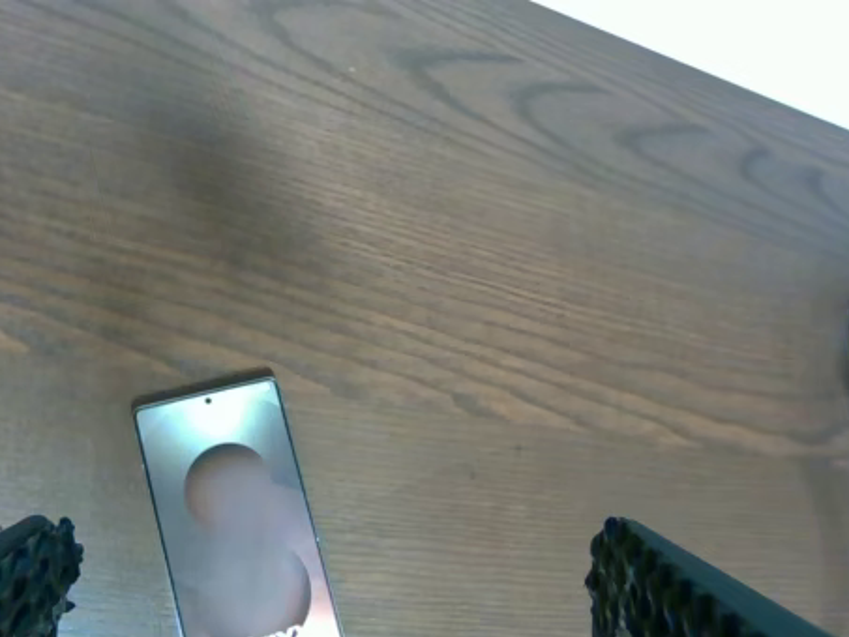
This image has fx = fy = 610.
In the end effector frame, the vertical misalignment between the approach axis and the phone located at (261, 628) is 19 cm down.
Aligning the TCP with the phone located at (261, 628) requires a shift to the left.
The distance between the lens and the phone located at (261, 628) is 30 cm.
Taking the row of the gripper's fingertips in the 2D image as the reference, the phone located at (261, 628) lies below it.
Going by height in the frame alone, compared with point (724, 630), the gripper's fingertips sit higher.
